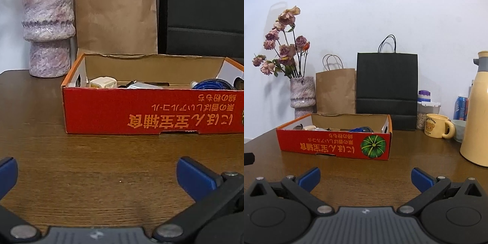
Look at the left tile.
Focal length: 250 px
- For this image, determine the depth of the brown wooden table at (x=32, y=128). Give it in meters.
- ~0.359 meters
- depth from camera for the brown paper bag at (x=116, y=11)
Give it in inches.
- ~22.2 inches
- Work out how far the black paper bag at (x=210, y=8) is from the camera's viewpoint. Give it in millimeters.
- ~524 millimeters
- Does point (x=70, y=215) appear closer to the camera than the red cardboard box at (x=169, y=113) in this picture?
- yes
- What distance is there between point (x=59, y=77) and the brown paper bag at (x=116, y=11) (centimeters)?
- ~21.5 centimeters
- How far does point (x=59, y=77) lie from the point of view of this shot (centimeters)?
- ~59.5 centimeters
